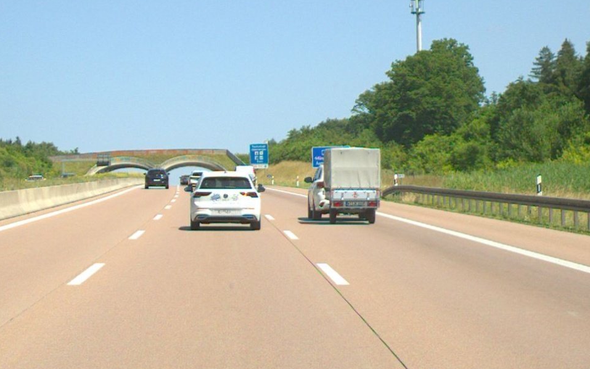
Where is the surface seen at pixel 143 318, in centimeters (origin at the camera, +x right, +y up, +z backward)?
(-151, -132, -2097)

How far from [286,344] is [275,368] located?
210 centimetres

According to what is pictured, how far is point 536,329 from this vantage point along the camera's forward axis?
64.5 ft

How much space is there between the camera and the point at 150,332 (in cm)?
1928

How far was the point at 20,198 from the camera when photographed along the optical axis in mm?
64516

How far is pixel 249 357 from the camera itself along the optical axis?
16.9 meters

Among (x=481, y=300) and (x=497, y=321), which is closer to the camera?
(x=497, y=321)

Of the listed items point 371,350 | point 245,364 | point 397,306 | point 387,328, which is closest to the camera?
point 245,364

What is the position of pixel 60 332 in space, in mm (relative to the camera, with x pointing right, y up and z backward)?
(-2128, -1333, -19131)

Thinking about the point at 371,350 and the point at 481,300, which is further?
the point at 481,300

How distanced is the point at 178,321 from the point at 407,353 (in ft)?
12.2

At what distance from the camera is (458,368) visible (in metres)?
15.9

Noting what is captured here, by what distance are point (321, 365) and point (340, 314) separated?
5312 mm

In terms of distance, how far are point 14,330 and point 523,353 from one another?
15.7ft

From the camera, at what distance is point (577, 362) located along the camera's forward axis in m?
16.6

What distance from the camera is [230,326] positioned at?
2009 cm

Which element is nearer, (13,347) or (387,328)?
(13,347)

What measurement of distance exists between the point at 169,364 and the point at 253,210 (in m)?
33.5

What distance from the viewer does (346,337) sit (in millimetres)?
18704

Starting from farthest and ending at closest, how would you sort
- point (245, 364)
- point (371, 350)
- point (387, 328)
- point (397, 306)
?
point (397, 306) → point (387, 328) → point (371, 350) → point (245, 364)

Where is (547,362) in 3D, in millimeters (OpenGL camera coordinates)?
(1973, -1380, -16567)

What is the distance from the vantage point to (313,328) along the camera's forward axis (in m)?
19.6

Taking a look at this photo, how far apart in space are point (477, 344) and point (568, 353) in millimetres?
1125
